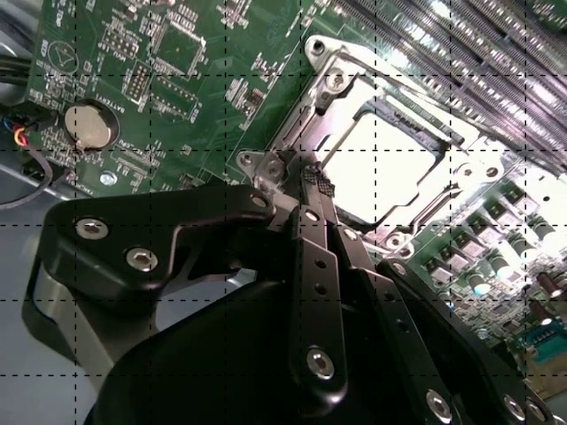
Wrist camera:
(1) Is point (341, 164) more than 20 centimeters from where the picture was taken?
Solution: Nope
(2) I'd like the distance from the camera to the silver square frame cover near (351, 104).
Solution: Approximately 13.6 centimeters
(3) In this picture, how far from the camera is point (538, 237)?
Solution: Approximately 16.7 centimeters
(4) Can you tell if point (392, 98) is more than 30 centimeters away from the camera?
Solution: Nope
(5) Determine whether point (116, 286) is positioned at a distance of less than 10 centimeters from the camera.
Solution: Yep
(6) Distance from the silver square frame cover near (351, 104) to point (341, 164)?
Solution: Approximately 2.6 centimeters
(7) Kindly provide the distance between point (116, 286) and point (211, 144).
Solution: Approximately 10.0 centimeters
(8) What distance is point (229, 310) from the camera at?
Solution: Approximately 7.8 centimeters
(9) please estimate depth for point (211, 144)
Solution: Approximately 15.7 centimeters
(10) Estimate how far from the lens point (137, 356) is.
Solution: Approximately 6.0 centimeters
